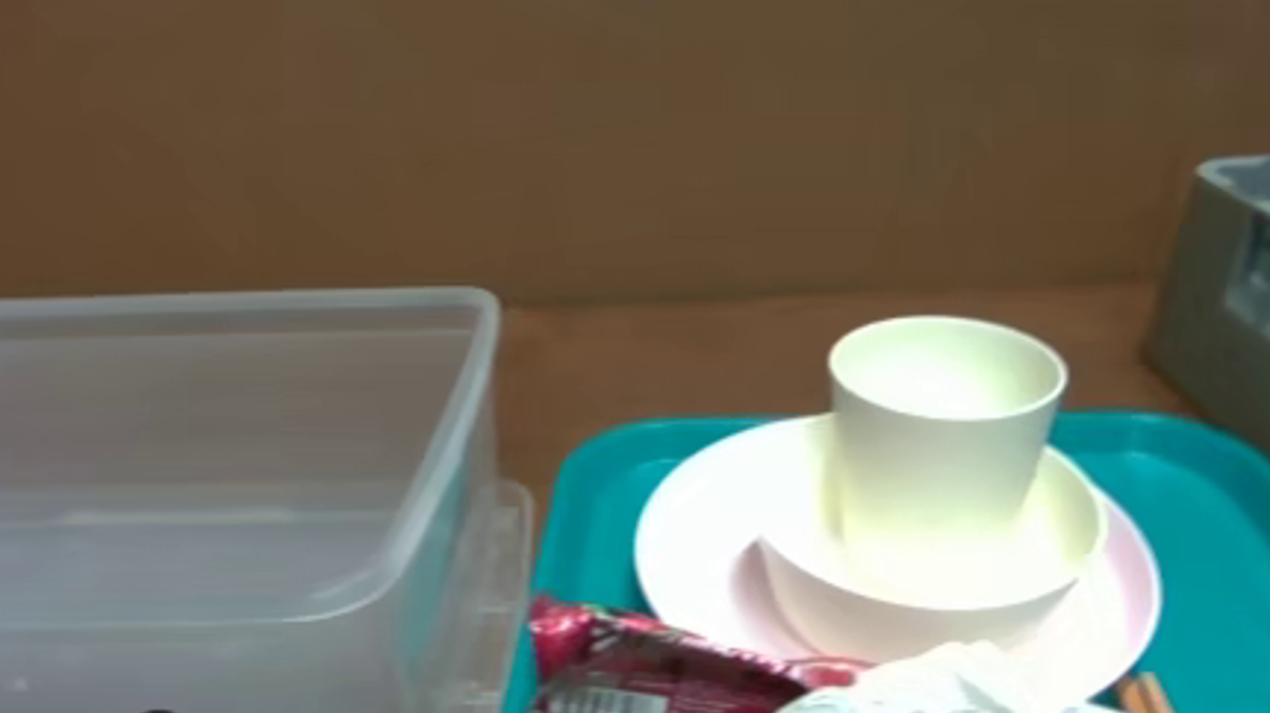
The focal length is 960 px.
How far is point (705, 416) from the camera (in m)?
0.448
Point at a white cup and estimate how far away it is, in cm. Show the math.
Location: (944, 381)
Edge pixels: (946, 319), (952, 578)
Apparent size = sqrt((952 - 946)^2 + (578 - 319)^2) = 259 px
Actual size: about 9.1 cm
Distance = focal length * actual size / apparent size = 960 * 9.1 / 259 = 33.7 cm
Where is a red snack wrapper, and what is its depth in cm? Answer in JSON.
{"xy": [655, 699], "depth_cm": 25.8}
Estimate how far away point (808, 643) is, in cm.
32.5
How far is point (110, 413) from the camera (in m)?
0.380
